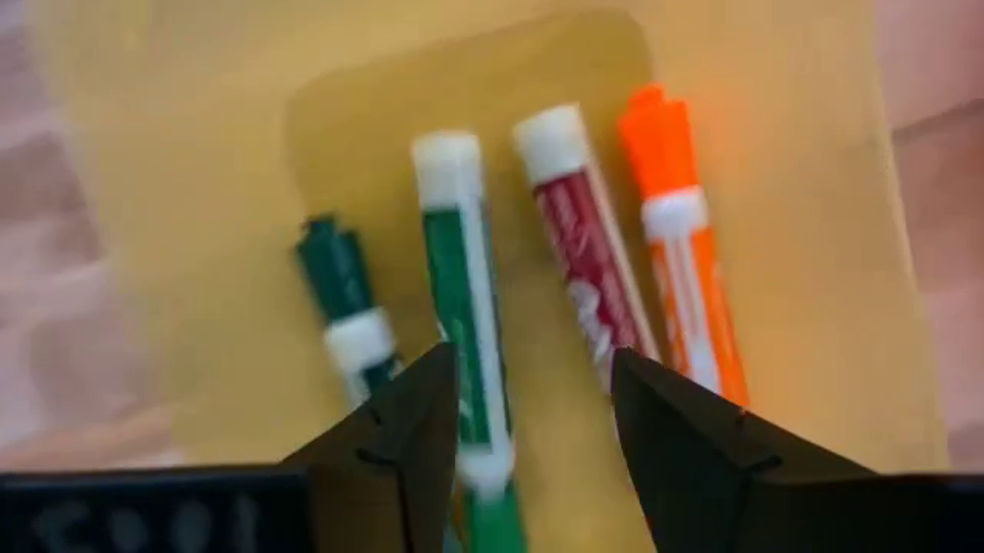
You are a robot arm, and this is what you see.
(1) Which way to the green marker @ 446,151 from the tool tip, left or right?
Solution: left
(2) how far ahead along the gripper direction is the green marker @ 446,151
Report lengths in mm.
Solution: 31
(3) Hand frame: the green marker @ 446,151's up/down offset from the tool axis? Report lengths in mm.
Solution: 43 up
